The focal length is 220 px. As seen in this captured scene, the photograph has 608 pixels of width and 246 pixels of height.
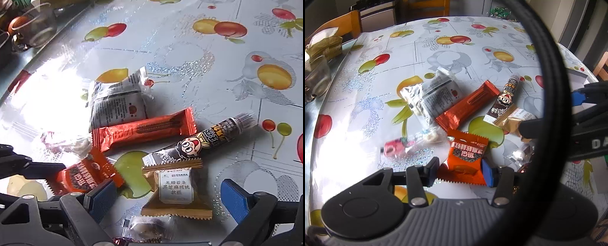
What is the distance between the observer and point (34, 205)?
7.4 cm

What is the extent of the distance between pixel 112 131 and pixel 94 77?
12.8cm

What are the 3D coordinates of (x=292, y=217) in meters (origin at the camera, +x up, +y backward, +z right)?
(-0.040, -0.072, 0.059)

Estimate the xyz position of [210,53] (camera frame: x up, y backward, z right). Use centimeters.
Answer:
(11.0, -32.1, 9.2)

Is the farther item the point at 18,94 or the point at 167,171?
the point at 18,94

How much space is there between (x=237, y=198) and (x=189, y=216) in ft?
0.288

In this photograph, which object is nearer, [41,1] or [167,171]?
[167,171]

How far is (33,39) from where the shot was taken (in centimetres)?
42.0

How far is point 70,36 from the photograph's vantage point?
1.446 ft

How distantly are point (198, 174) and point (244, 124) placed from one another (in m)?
0.073

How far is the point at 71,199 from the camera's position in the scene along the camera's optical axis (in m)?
0.086

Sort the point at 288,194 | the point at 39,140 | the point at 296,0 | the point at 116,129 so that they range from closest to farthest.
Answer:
the point at 288,194 < the point at 116,129 < the point at 39,140 < the point at 296,0

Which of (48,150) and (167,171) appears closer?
(167,171)

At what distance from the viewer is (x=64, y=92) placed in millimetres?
333

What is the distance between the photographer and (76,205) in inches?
3.20

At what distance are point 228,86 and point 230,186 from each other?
0.194 metres

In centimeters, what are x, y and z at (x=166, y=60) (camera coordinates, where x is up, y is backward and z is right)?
(9.7, -32.9, 2.2)

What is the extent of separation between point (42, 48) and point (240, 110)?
1.352 feet

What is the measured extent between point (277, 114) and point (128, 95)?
18.5cm

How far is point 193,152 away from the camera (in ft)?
0.710

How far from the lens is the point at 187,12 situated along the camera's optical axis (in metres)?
0.413

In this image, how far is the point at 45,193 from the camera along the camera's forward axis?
23.4cm

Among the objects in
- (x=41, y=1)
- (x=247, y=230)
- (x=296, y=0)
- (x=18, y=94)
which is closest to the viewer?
(x=247, y=230)
